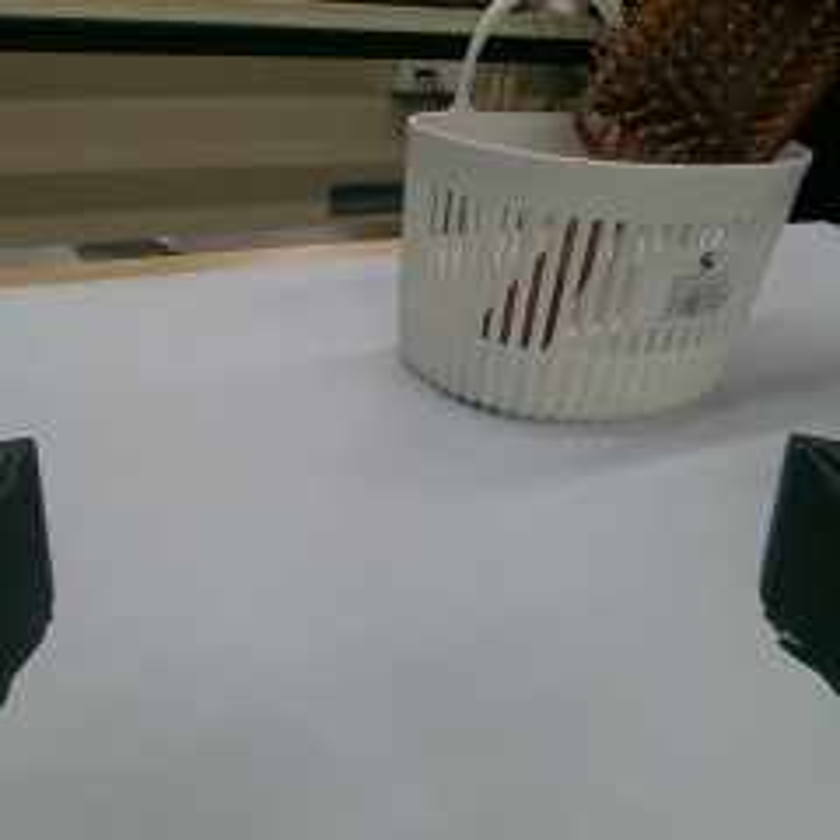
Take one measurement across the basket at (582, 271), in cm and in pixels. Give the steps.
Actual size ≈ 14.7 cm
Edges: (407, 159), (741, 328)
Apparent size = √((741 - 407)² + (328 - 159)²) = 374 px
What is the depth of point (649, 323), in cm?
27.6
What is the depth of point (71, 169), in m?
1.346
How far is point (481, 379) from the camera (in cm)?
30.0
